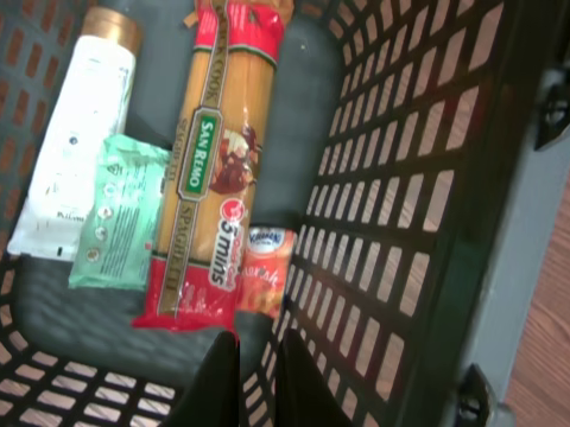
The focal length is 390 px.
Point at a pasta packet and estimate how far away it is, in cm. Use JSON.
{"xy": [211, 172], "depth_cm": 32.1}
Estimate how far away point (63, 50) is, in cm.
30.8
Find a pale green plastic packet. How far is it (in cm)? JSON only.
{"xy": [112, 262], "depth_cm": 32.1}
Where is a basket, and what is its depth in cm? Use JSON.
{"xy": [399, 179], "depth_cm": 19.9}
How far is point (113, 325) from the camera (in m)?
0.355
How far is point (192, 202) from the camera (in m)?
0.318
